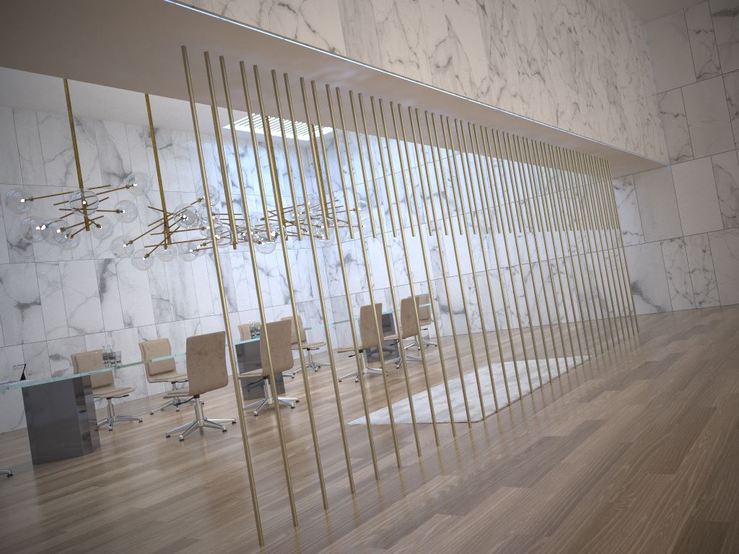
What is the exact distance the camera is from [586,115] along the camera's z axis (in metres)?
7.47

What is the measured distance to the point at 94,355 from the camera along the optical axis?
8403 mm

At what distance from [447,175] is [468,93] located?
28.3ft

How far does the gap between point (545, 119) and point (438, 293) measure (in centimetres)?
781

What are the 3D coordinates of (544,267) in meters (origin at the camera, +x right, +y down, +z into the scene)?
(3.40, -0.19, 12.45)

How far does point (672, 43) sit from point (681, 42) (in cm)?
13

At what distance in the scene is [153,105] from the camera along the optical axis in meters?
11.1

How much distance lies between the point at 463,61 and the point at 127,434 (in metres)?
5.42

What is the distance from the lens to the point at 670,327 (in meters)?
8.95

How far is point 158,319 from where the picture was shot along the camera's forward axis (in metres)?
11.7

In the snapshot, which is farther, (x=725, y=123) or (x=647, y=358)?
(x=725, y=123)

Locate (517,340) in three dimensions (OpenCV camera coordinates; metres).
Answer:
(2.43, 1.04, 10.47)

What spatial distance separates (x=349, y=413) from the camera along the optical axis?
6254 mm

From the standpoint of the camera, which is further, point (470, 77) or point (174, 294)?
point (174, 294)

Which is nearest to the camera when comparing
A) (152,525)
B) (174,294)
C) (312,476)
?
(152,525)

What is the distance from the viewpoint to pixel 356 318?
356 inches

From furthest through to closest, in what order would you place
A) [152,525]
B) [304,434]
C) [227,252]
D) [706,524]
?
[227,252] > [304,434] > [152,525] > [706,524]

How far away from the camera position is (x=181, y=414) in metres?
8.24

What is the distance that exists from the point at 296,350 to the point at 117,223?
16.3ft

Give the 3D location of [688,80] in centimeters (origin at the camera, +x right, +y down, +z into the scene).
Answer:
(536, -330, 1074)

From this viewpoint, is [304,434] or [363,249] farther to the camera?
[304,434]

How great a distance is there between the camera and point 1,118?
395 inches

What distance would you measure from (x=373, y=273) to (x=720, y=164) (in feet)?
24.2
